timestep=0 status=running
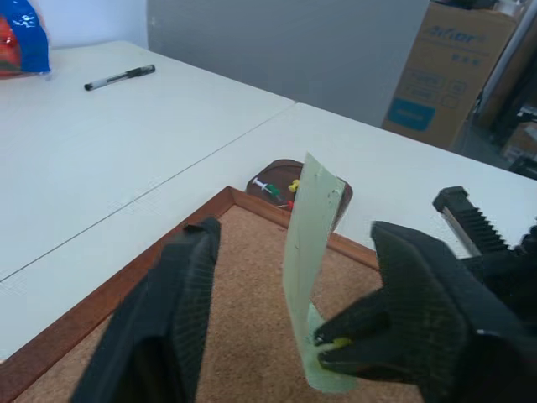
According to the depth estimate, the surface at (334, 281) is 23 centimeters from the camera.
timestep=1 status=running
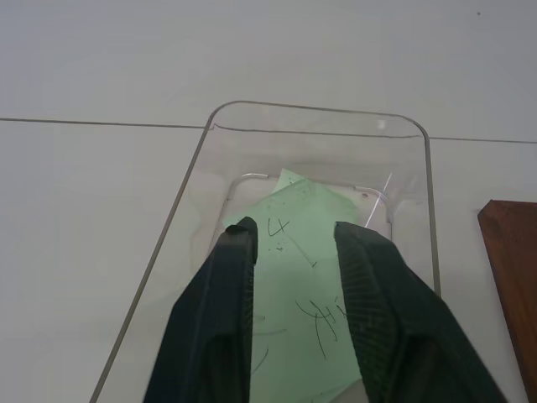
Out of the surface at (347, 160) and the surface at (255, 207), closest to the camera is the surface at (255, 207).
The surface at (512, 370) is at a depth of 14 centimeters.
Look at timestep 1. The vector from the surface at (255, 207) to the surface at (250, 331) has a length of 13 centimeters.
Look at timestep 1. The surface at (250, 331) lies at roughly 7 centimeters from the camera.
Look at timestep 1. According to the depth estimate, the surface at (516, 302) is 15 centimeters from the camera.
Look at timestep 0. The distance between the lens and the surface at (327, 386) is 10 centimeters.
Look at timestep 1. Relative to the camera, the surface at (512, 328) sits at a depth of 15 centimeters.
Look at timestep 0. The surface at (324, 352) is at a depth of 10 centimeters.
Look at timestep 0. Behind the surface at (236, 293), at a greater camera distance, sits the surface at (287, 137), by 23 centimeters.
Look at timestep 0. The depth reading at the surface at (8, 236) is 23 centimeters.
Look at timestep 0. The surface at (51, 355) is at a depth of 16 centimeters.
